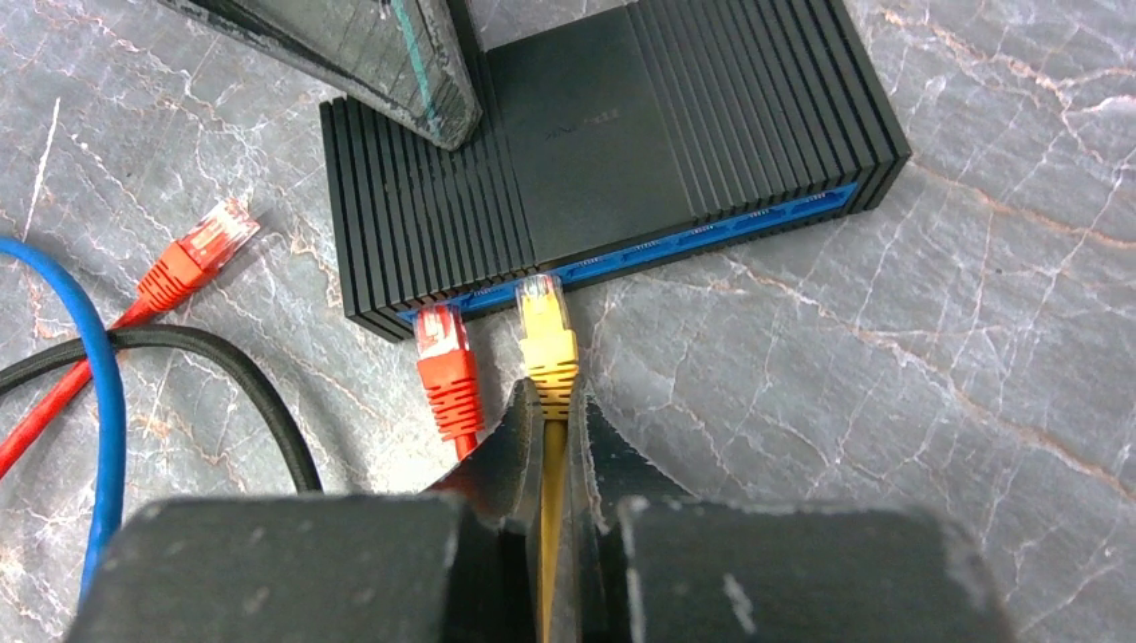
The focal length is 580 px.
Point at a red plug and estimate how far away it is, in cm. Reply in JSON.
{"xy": [448, 367], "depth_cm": 14.8}
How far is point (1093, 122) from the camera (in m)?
0.149
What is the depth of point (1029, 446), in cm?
13.4
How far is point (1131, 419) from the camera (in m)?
0.132
